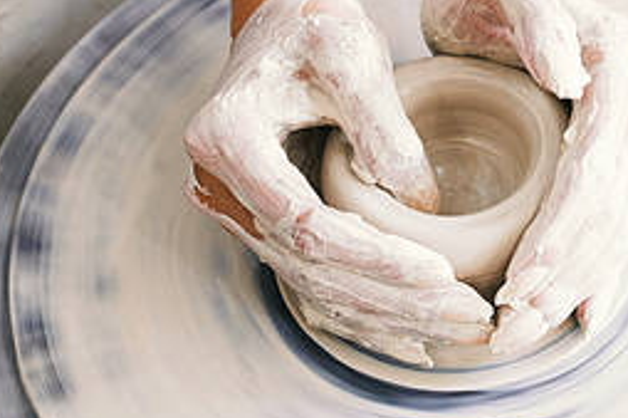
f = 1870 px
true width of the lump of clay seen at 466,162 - 9.2 cm
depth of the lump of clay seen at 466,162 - 82.7 cm
